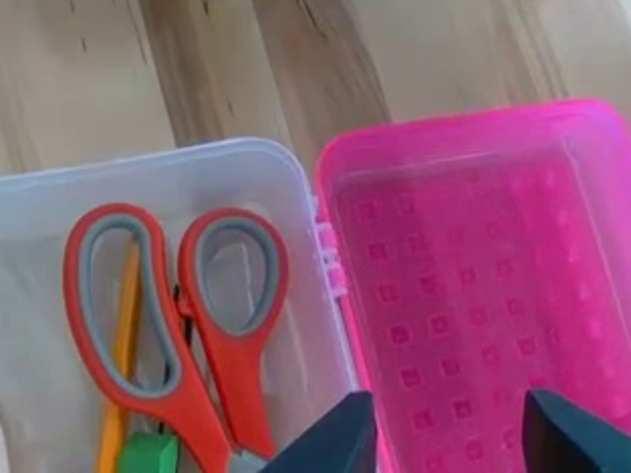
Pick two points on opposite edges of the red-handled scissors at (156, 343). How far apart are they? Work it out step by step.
Physical size ≈ 6.0 cm
Edge pixels: (75, 338), (260, 351)
Size in the image = √((260 − 75)² + (351 − 338)²) = 185 px
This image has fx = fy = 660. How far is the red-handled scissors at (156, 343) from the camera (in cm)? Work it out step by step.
Distance from the camera = focal length × physical size ÷ size in the image = 660 × 6.0 ÷ 185 = 21.4 cm
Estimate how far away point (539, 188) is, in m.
0.29
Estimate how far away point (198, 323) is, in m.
0.23
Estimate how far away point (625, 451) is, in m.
0.08
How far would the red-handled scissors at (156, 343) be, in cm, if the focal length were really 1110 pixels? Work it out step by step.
Distance from the camera = focal length × physical size ÷ size in the image = 1110 × 6.0 ÷ 185 = 36.0 cm
